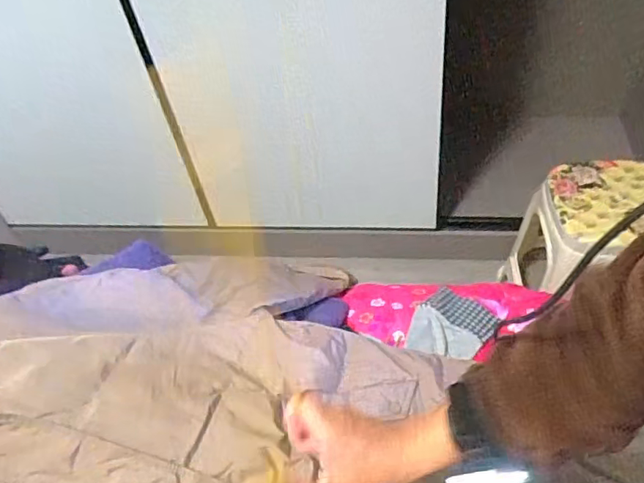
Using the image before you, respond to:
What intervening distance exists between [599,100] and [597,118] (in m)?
0.071

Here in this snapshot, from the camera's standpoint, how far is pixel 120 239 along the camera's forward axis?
1.941m

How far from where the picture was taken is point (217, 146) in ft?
4.922

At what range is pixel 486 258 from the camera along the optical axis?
1.676 m

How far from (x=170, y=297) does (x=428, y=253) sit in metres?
1.064

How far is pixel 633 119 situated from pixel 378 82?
2.842 feet

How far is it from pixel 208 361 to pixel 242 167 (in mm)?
992

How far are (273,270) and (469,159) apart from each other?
0.926 meters

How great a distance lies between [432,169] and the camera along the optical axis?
5.469ft

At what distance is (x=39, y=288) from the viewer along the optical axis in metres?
0.722

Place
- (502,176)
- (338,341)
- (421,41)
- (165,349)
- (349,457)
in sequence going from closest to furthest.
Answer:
(349,457) < (165,349) < (338,341) < (421,41) < (502,176)

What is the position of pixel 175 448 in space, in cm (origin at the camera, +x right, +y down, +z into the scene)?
(-14.9, 21.4, 57.2)

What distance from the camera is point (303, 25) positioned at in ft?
4.303

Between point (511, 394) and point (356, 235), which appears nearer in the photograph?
point (511, 394)

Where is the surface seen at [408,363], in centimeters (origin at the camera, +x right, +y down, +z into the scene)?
(11.8, 16.6, 72.6)

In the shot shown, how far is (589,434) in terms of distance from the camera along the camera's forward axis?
1.271ft

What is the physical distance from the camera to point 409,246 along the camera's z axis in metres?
1.675

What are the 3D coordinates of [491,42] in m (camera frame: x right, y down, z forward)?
(0.412, -0.481, 1.303)

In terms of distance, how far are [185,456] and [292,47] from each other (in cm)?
102.6

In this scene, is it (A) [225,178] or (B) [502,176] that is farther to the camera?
(B) [502,176]

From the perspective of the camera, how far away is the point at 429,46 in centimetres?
133.3

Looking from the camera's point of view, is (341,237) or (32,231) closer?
(341,237)

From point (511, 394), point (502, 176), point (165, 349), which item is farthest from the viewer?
point (502, 176)
